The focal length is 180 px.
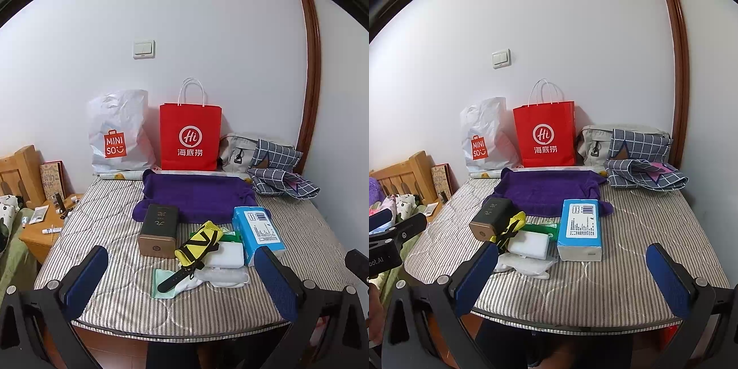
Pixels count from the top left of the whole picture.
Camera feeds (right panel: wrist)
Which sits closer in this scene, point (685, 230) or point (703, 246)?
point (703, 246)

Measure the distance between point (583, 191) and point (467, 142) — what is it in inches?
21.80

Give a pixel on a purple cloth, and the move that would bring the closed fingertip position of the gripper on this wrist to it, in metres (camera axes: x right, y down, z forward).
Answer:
(546,190), offset (-0.041, -0.022, 0.481)

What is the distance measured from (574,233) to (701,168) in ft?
1.906

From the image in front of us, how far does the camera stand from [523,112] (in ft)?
2.101

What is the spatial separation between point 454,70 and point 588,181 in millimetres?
878

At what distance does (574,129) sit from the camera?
68.6cm

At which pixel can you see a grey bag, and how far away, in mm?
(594, 144), 668 mm

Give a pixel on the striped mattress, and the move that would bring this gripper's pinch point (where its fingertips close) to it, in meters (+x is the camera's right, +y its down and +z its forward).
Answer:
(640, 227), offset (0.213, 0.071, 0.286)

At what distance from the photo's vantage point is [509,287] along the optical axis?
31.3 cm

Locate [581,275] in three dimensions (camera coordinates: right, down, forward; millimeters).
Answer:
(56, 188, 323)

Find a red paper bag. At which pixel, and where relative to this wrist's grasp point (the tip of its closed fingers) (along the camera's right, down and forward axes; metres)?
(544, 136), offset (-0.050, -0.234, 0.547)

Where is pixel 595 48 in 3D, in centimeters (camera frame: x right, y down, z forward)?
(15.7, -58.0, 55.7)

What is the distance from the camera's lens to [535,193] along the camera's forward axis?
593mm

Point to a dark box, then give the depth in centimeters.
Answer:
(492, 218), 41.3 centimeters

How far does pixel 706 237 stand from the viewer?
1.080 ft

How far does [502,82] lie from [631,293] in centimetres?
89.5

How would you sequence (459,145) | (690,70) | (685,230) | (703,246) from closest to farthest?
(703,246) → (685,230) → (690,70) → (459,145)

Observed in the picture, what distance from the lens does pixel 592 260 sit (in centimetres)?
34.1

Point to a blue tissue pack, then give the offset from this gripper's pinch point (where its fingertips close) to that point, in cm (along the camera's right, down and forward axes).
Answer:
[581,227], offset (4.5, 4.9, 23.5)

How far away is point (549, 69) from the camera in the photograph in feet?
2.088

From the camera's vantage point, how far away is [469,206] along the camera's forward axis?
580mm

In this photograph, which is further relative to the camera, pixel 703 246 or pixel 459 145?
pixel 459 145
